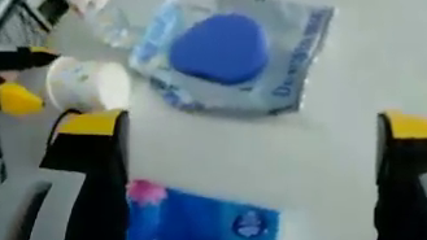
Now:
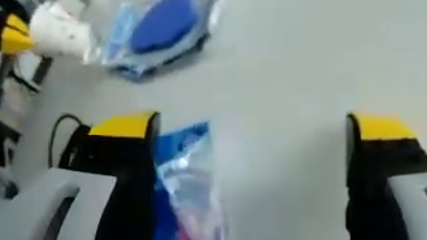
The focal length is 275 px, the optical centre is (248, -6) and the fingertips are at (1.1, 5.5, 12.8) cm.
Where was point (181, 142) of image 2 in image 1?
[236, 219]
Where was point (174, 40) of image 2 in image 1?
[235, 81]
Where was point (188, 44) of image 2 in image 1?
[260, 102]
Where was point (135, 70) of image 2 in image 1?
[175, 93]
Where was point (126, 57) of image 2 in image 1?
[163, 70]
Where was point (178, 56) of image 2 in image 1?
[243, 110]
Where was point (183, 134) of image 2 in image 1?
[240, 210]
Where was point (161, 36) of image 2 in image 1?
[217, 69]
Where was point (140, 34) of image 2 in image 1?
[187, 50]
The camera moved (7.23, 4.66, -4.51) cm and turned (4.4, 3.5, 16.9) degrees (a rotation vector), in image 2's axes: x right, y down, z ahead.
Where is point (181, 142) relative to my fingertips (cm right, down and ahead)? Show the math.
In image 1: (236, 219)
Lens distortion: too large to triangulate
Estimated depth ≈ 16.3 cm
Right of the camera ≈ -4.6 cm
Down from the camera ≈ 10.0 cm
From the fingertips = (right, down, depth) - fingertips = (-4.6, 10.0, 16.3) - (1.1, 5.5, 12.8) = (-5.7, 4.5, 3.5) cm
Between the fingers? no
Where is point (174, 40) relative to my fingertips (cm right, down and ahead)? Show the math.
In image 1: (235, 81)
Lens distortion: small
With the camera's turn undone = (235, 81) rotated by (-4.4, -3.5, -16.9) degrees = (248, 107)
Parallax in x = 248 - 174 = 74 px
Pixels from centre = 248 - 248 = 0 px
Depth = (focal length * move right - pixels from centre * move ahead) / parallax = (275 * 7.23 - 0 * (-4.51)) / 74 = (1988.25 - 0) / 74 = 1988.25 / 74 = 26.9 cm
Right of the camera ≈ -7.5 cm
Down from the camera ≈ 4.7 cm
From the fingertips = (right, down, depth) - fingertips = (-7.5, 4.7, 26.9) - (1.1, 5.5, 12.8) = (-8.6, -0.8, 14.1) cm
Between the fingers? no
